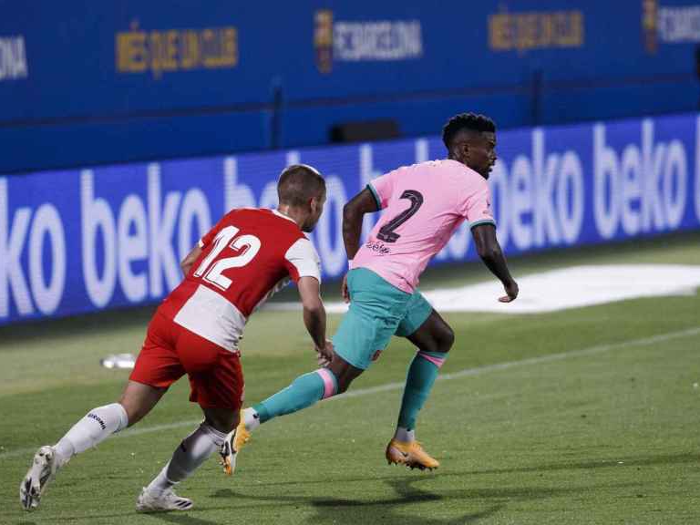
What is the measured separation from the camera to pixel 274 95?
40.3 metres

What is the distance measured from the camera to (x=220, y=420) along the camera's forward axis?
16457mm

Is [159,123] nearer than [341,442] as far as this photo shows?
No

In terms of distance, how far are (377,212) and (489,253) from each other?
1865 centimetres

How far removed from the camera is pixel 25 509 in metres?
16.0

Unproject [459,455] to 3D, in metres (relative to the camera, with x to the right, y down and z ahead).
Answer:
(0.57, 1.00, 19.64)

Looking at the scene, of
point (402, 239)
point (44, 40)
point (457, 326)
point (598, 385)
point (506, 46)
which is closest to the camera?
point (402, 239)

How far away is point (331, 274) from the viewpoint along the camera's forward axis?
114 ft

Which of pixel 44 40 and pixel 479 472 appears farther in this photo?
pixel 44 40

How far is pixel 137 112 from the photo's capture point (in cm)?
3711

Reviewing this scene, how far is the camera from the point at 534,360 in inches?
1041

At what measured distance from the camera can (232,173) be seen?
33.3m

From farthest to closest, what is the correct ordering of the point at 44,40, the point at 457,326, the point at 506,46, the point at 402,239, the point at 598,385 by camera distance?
1. the point at 506,46
2. the point at 44,40
3. the point at 457,326
4. the point at 598,385
5. the point at 402,239

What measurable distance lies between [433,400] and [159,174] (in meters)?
8.91

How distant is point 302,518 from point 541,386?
307 inches

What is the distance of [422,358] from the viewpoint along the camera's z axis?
1867 cm

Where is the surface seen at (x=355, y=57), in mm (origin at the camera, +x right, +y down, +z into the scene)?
(67, -2311, 42751)

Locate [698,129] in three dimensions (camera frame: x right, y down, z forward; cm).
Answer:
(396, -151, 4300)

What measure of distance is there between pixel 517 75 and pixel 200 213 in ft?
47.9

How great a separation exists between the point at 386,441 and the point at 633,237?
70.9 feet

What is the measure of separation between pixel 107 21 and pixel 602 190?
6.69 meters

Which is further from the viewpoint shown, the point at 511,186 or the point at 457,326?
the point at 511,186

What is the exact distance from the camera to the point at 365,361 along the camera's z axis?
57.2 feet
